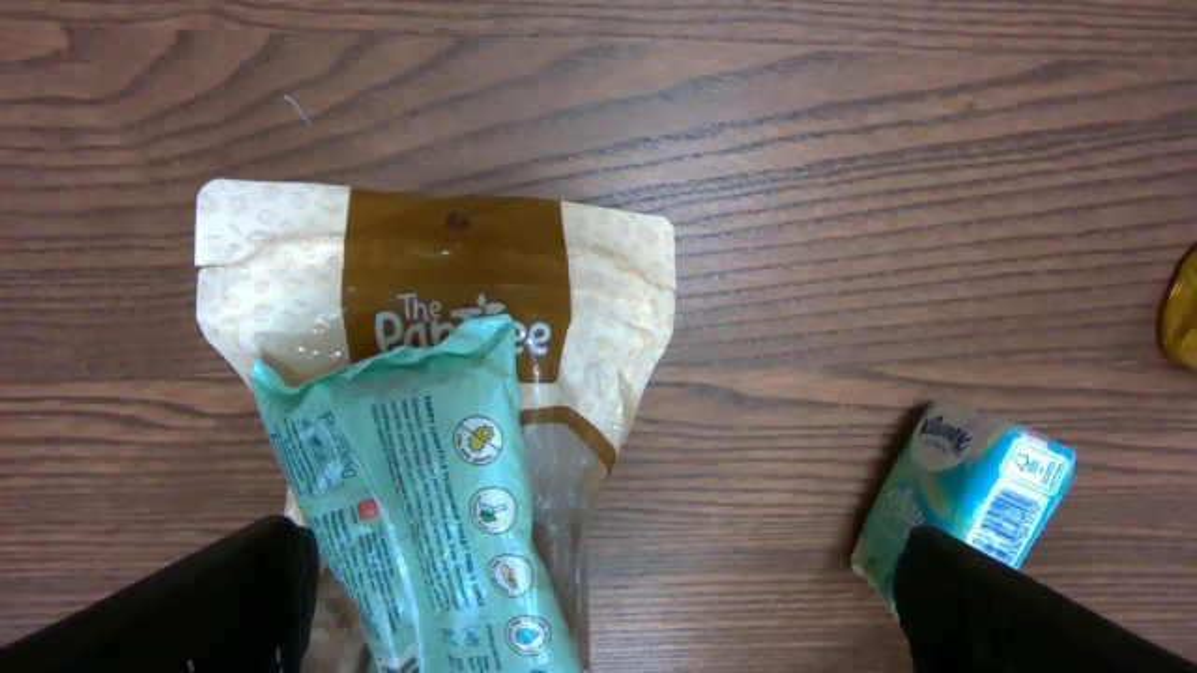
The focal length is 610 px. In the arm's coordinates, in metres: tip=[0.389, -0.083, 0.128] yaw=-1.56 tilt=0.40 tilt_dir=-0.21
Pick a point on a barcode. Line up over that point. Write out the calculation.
Barcode: pixel (1003, 533)
Going straight down, the gripper lands at: (568, 421)
Error right in the picture ≈ 0.137 m
Error up in the picture ≈ -0.033 m
Picture right, in the arm's axes = (cos(yaw), sin(yaw)) = (cos(-1.56), sin(-1.56)) = (0.011, -1.000)
Picture up, in the arm's axes = (-sin(yaw), cos(yaw)) = (1.000, 0.011)
Move = error right × picture right + error up × picture up = 0.137 × (0.011, -1.000) + (-0.033) × (1.000, 0.011) = (-0.031, -0.137) m
Target = tip + move = (0.389, -0.083) + (-0.031, -0.137) = (0.358, -0.220) m
Distance to move = √((-0.031)² + (-0.137)²) = 0.140 m
Lined up already (within 0.02 m)? 0.140 ≥ 0.02, so no
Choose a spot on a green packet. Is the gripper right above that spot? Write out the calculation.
Green packet: pixel (397, 438)
Going straight down, the gripper lands at: (568, 421)
Error right in the picture ≈ -0.046 m
Error up in the picture ≈ 0.003 m
Picture right, in the arm's axes = (cos(yaw), sin(yaw)) = (cos(-1.56), sin(-1.56)) = (0.011, -1.000)
Picture up, in the arm's axes = (-sin(yaw), cos(yaw)) = (1.000, 0.011)
Move = error right × picture right + error up × picture up = -0.046 × (0.011, -1.000) + 0.003 × (1.000, 0.011) = (0.002, 0.046) m
Target = tip + move = (0.389, -0.083) + (0.002, 0.046) = (0.391, -0.037) m
Distance to move = √(0.002² + 0.046²) = 0.046 m
Lined up (within 0.02 m)? 0.046 ≥ 0.02, so no
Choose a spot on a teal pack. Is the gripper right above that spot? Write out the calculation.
Teal pack: pixel (979, 483)
Going straight down, the gripper lands at: (568, 421)
Error right in the picture ≈ 0.131 m
Error up in the picture ≈ -0.018 m
Picture right, in the arm's axes = (cos(yaw), sin(yaw)) = (cos(-1.56), sin(-1.56)) = (0.011, -1.000)
Picture up, in the arm's axes = (-sin(yaw), cos(yaw)) = (1.000, 0.011)
Move = error right × picture right + error up × picture up = 0.131 × (0.011, -1.000) + (-0.018) × (1.000, 0.011) = (-0.017, -0.131) m
Target = tip + move = (0.389, -0.083) + (-0.017, -0.131) = (0.372, -0.214) m
Distance to move = √((-0.017)² + (-0.131)²) = 0.132 m
Lined up (within 0.02 m)? 0.132 ≥ 0.02, so no
